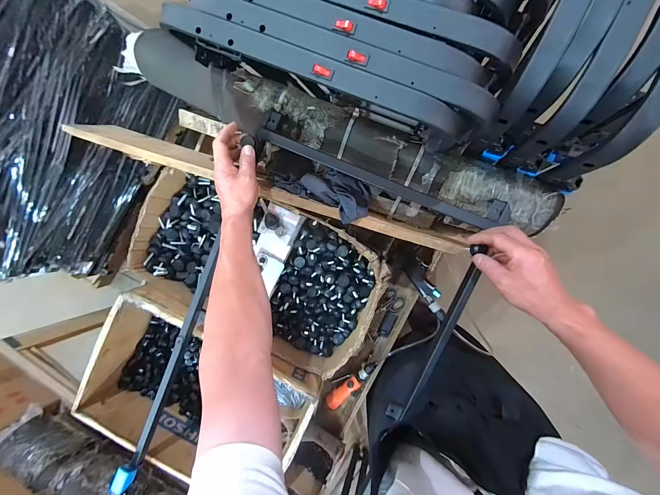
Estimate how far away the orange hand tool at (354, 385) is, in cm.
80.6
